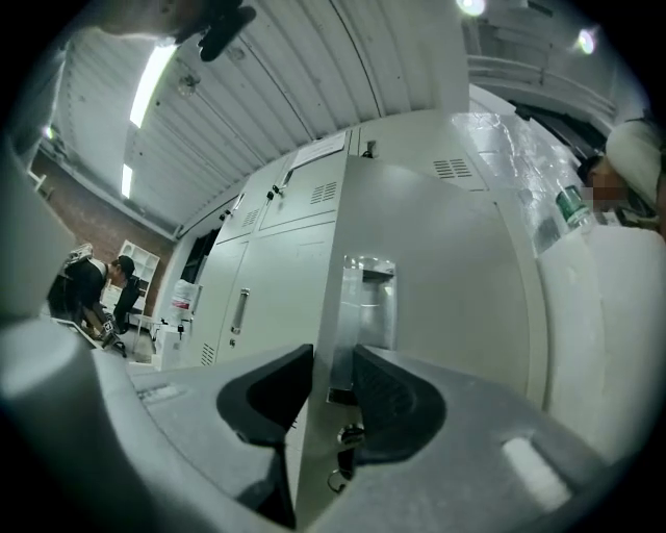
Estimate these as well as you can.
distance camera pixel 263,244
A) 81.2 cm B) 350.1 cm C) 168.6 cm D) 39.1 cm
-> D
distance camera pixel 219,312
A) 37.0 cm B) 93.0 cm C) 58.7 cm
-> A
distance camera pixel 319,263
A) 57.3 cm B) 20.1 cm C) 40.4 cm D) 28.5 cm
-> D
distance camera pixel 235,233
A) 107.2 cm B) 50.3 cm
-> B
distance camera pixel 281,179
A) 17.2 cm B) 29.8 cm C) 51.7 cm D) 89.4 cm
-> C
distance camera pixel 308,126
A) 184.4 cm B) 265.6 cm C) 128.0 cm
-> C
